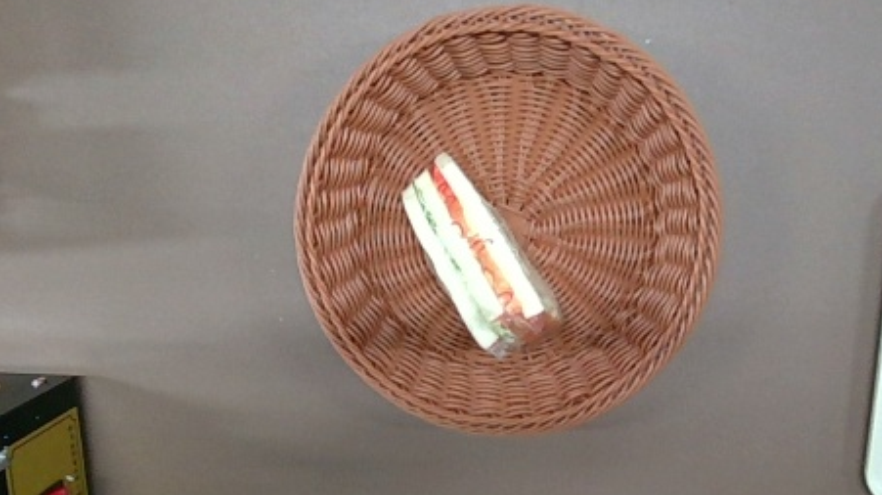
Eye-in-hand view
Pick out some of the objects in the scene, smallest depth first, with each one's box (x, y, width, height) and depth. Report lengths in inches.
wrapped sandwich: [401, 155, 160, 203], 18.5 in
round wicker basket: [295, 6, 425, 428], 21.7 in

